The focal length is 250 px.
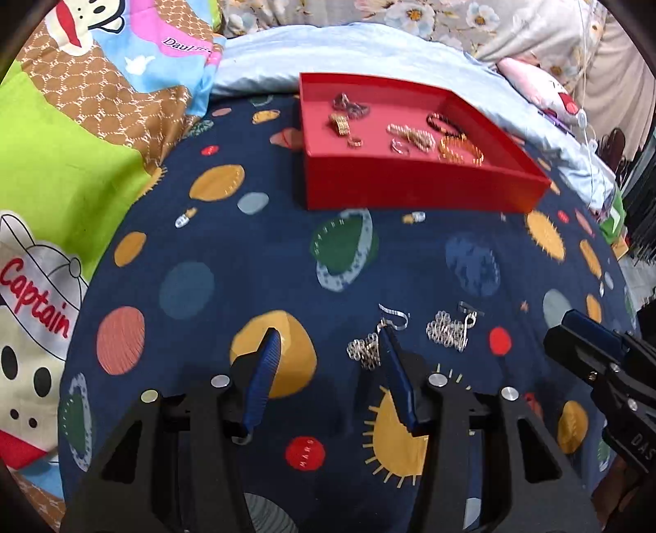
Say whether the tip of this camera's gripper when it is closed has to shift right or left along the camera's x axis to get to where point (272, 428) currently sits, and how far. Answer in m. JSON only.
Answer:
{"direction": "left", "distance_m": 0.027}

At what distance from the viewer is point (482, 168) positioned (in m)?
0.16

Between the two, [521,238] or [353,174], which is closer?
[353,174]

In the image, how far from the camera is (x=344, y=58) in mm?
378

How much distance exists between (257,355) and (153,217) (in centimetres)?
16.5

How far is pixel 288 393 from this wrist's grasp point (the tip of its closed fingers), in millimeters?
39

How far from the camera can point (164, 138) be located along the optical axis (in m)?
0.23

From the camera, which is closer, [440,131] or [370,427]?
[370,427]

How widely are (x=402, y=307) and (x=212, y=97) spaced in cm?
40.3

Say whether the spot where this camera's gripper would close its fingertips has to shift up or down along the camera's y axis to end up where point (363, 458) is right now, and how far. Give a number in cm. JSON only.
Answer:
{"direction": "down", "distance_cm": 6.2}

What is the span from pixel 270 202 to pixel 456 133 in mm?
289

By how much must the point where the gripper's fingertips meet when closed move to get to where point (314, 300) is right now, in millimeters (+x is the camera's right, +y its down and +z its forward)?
(-8, -15, 15)

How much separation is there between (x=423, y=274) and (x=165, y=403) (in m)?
0.16

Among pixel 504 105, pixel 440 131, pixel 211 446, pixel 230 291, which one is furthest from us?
pixel 504 105

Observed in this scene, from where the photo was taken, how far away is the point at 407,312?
0.14 meters

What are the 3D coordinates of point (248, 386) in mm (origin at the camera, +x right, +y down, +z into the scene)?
(-27, 40, 75)

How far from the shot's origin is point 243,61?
0.34m

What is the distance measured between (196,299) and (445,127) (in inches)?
14.72

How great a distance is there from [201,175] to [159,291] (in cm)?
12.2

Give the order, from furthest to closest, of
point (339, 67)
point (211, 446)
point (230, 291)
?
point (339, 67) > point (230, 291) > point (211, 446)

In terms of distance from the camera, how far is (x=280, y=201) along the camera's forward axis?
7.39 inches

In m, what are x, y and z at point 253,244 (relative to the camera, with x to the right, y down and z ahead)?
(-0.050, -0.015, 0.164)

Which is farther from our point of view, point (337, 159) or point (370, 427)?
point (337, 159)

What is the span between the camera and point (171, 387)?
0.11m

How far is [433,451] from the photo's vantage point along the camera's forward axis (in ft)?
0.15

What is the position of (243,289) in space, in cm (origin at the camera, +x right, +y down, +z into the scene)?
(-5.1, 1.4, 14.6)

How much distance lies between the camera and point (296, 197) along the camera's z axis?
0.19 m
